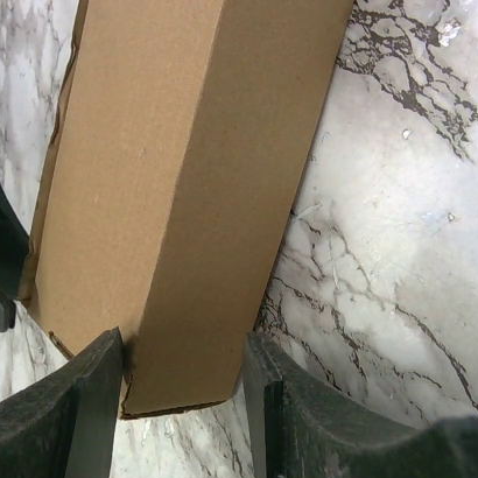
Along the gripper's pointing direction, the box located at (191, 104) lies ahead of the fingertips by 4 centimetres.
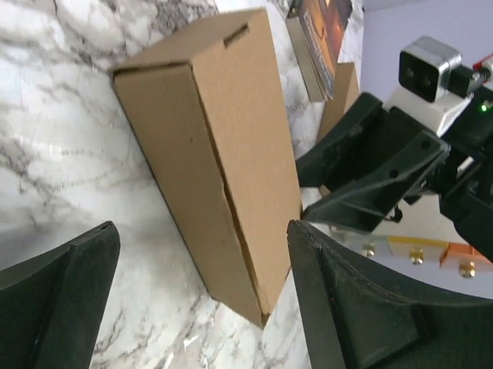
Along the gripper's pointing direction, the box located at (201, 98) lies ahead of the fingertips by 4 centimetres.
